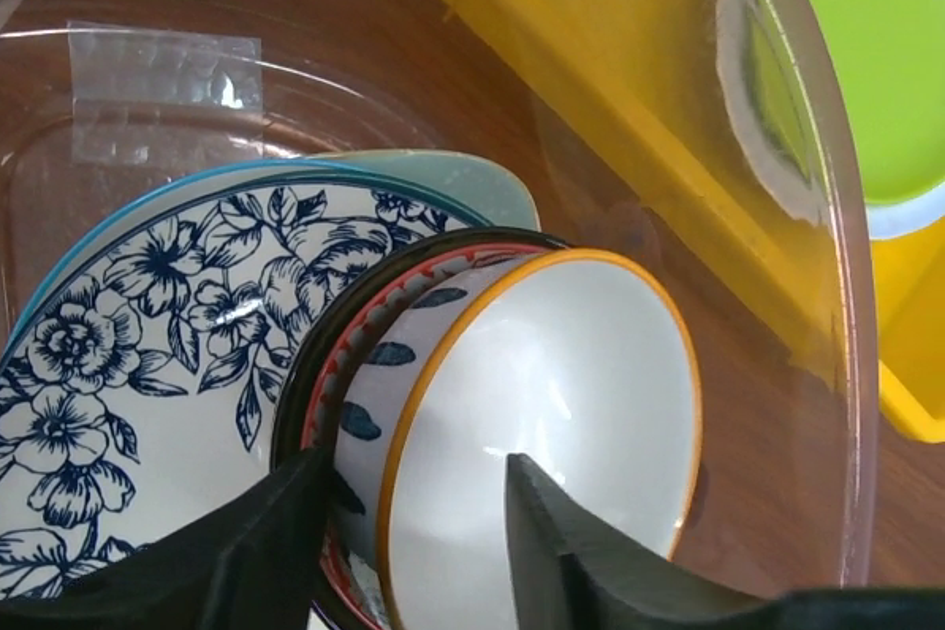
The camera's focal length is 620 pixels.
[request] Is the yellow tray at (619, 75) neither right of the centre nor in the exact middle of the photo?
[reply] no
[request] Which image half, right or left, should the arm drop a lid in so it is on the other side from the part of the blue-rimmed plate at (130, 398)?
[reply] right
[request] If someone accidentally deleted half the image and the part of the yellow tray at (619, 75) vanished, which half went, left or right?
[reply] right
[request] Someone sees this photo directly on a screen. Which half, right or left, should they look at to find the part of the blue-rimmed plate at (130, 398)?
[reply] left
